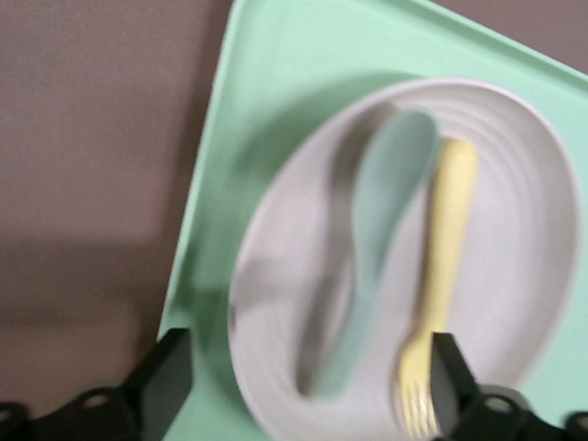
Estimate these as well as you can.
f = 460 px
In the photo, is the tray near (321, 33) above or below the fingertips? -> The tray near (321, 33) appears above the fingertips in the photo.
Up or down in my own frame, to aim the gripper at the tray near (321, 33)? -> It's up in the gripper's frame.
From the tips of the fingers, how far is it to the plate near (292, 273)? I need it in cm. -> Looks like 4.4 cm.
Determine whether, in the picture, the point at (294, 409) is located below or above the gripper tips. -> The point at (294, 409) appears below the gripper tips in the picture.
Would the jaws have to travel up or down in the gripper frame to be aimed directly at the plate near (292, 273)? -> Go up.
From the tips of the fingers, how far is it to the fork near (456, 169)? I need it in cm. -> Looks like 11.4 cm.
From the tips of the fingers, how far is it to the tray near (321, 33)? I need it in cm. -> Looks like 12.9 cm.
